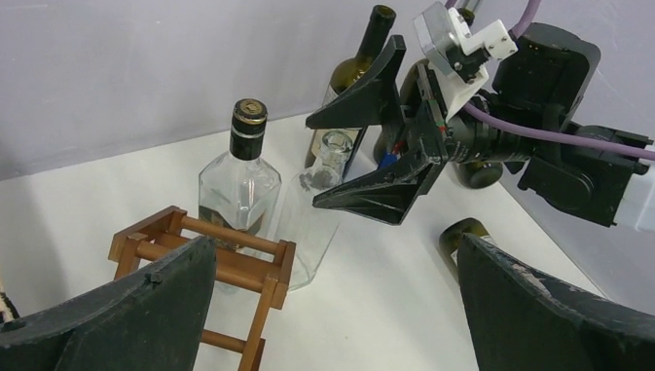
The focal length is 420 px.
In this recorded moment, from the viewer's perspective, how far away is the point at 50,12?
465 millimetres

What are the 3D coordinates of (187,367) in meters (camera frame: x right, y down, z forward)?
(-0.040, 0.052, 0.121)

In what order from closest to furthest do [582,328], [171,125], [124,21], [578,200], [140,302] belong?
1. [582,328]
2. [140,302]
3. [578,200]
4. [124,21]
5. [171,125]

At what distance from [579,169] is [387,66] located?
0.585 feet

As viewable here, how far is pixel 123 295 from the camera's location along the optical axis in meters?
0.093

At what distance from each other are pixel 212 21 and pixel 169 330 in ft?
1.794

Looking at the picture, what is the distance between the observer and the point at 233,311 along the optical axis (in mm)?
527

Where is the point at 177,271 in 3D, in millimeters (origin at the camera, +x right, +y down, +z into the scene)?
(-40, 23, 114)

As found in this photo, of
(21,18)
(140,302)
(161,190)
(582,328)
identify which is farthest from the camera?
(161,190)

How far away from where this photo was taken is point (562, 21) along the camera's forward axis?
27.56 inches

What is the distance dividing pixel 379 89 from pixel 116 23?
34.1 cm

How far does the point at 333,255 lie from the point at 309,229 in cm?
16.8

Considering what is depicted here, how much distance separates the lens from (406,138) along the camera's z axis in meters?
0.385

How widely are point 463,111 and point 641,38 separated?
0.466m

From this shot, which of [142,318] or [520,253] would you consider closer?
[142,318]

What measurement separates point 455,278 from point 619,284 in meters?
0.351

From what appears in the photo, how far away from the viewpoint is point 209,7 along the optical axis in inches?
22.00

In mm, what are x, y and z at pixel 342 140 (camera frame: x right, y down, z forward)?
(14, -42, 393)

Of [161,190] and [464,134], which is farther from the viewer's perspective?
[161,190]

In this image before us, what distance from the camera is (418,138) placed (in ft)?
1.116

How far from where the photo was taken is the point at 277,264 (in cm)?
40.2

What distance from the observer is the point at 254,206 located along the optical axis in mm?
410
